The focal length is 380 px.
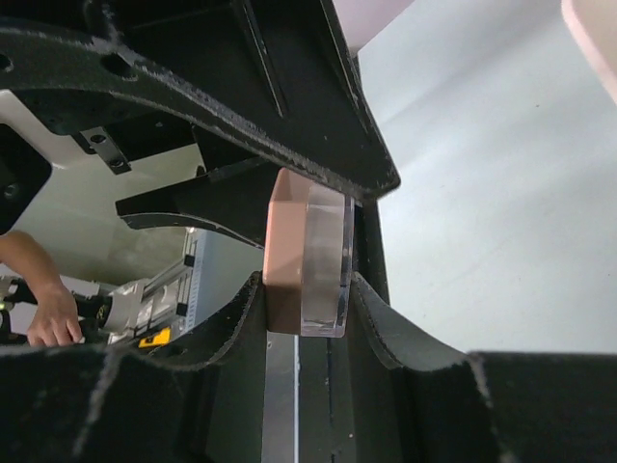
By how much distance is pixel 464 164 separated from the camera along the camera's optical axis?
439 mm

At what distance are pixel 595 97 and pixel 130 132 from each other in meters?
0.402

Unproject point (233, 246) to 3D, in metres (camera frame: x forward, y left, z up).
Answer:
(0.811, 0.170, -0.027)

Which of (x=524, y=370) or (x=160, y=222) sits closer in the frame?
(x=524, y=370)

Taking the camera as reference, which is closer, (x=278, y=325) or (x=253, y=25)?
(x=278, y=325)

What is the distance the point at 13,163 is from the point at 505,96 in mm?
456

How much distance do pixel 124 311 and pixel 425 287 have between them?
2.965ft

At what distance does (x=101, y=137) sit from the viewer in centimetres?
17.1

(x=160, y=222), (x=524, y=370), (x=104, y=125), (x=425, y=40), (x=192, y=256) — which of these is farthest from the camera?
(x=192, y=256)

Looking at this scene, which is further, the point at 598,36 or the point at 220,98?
the point at 598,36

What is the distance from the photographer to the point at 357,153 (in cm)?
10.7

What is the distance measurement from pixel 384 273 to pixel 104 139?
36.8 centimetres

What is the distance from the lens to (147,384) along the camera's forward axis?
3.2 cm

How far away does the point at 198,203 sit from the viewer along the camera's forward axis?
0.195 metres

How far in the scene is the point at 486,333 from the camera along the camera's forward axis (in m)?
0.358

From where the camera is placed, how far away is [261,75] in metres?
0.112

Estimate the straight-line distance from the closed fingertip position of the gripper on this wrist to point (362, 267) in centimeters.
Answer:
36.6

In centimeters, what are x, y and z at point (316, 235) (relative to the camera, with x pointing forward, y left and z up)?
(12.7, -0.1, -0.1)

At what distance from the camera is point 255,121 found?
108 mm

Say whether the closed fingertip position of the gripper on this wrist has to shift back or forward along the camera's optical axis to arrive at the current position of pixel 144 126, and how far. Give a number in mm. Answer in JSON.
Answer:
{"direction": "forward", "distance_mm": 32}

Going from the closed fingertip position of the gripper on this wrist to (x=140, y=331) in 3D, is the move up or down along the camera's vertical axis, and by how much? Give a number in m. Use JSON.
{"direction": "down", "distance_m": 0.244}

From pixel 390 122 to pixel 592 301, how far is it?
355 millimetres

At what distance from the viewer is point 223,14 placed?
114 mm

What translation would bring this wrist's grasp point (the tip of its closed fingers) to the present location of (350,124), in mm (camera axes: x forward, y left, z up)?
(-40, -12, 48)

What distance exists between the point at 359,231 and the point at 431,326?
0.180m

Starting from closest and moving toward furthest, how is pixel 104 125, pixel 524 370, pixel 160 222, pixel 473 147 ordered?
pixel 524 370, pixel 104 125, pixel 160 222, pixel 473 147

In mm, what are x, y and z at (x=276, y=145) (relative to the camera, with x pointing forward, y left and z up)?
(107, 10, 25)
